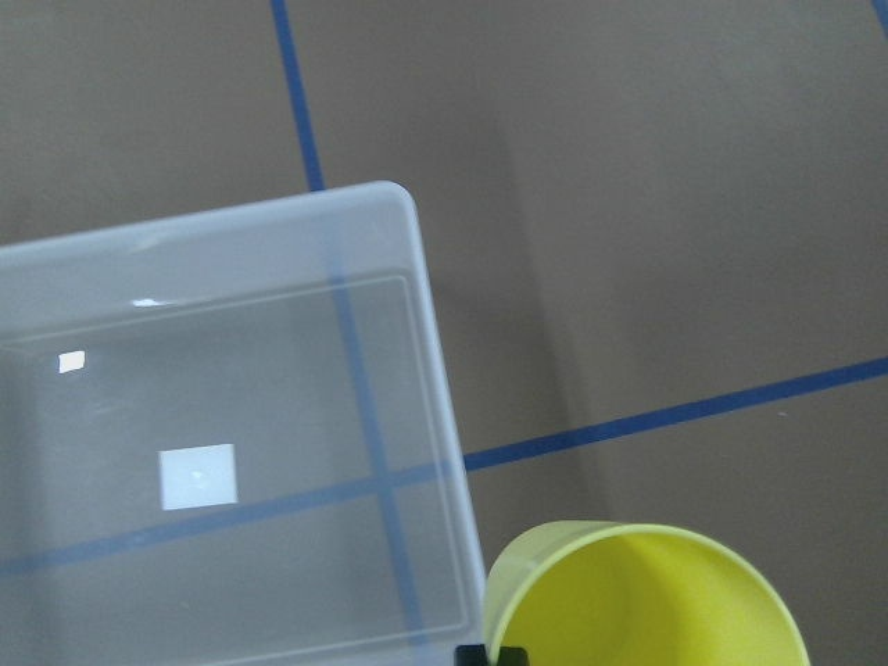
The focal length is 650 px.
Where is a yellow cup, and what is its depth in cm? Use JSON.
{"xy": [584, 593], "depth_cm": 23.6}
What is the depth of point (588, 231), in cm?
40.9
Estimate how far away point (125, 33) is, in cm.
45.6
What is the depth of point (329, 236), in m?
0.389
